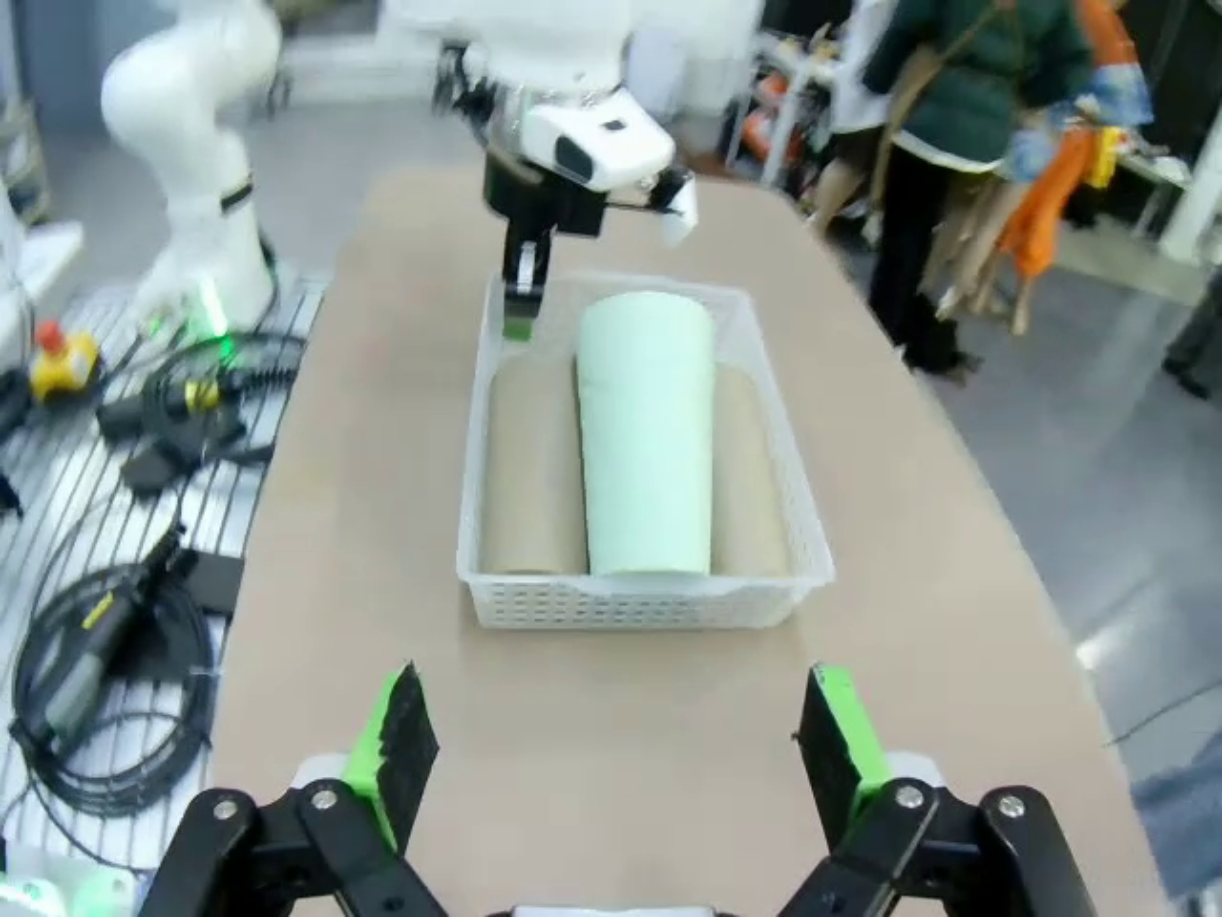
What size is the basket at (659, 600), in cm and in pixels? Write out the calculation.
Real size ≈ 21.4 cm
Edges: (466, 450), (799, 450)
Apparent size = 799 − 466 = 333 px
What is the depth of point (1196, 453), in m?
2.316
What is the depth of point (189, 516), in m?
0.594
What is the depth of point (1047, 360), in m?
2.533
